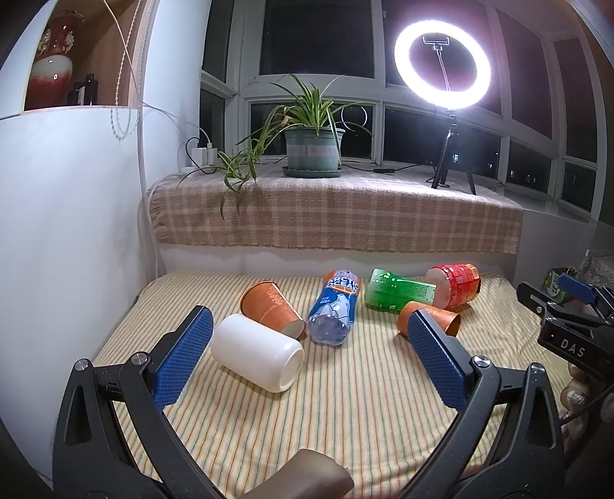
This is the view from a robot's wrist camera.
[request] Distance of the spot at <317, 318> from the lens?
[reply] Estimated at 30.1 centimetres.
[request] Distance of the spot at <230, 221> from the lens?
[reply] Estimated at 46.0 centimetres.
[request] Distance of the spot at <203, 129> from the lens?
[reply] Estimated at 82.5 centimetres.
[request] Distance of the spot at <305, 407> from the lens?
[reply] Estimated at 22.3 centimetres.
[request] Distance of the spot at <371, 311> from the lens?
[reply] Estimated at 39.0 centimetres.
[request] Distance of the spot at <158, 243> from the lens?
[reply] Estimated at 48.5 centimetres.
